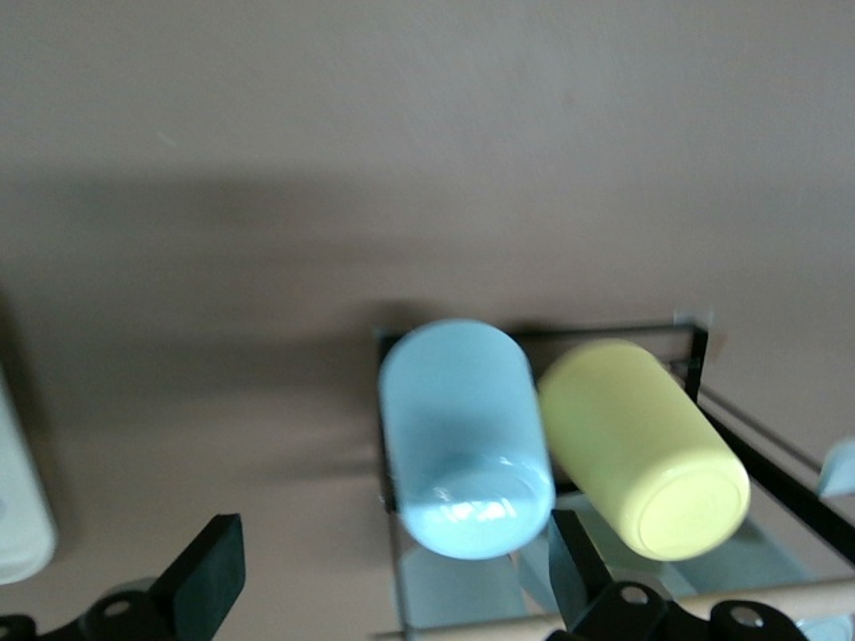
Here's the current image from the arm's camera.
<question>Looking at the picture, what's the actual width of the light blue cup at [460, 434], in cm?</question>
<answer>About 6.7cm.</answer>
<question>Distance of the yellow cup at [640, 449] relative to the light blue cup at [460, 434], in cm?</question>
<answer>Best guess: 7.7cm.</answer>
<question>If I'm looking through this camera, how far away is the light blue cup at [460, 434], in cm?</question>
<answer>It's about 20.2cm away.</answer>
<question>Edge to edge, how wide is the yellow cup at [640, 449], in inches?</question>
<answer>2.5in</answer>
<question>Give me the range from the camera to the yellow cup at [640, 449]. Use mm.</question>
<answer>I'd say 214mm.</answer>
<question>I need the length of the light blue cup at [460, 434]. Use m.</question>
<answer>It comes to about 0.107m.</answer>
